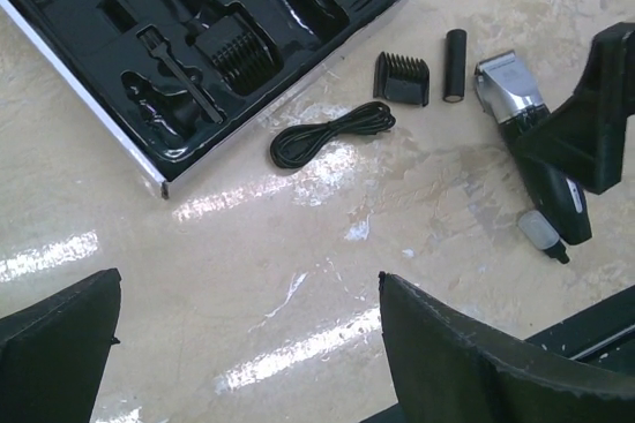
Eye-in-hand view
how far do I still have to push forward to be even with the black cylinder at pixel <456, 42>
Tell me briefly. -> 0.302 m ahead.
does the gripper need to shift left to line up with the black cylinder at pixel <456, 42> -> No.
